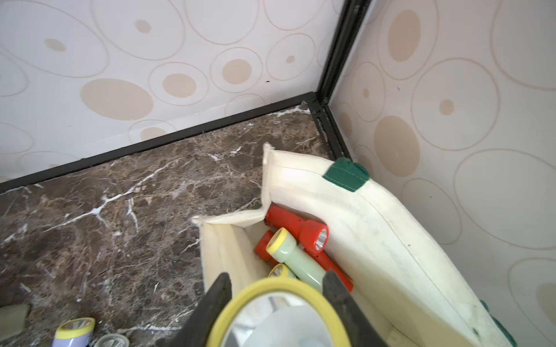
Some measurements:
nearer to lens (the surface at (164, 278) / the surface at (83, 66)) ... The surface at (83, 66).
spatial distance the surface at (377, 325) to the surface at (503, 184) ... 28 centimetres.
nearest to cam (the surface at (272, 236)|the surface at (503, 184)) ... The surface at (503, 184).
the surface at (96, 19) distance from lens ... 24 centimetres.
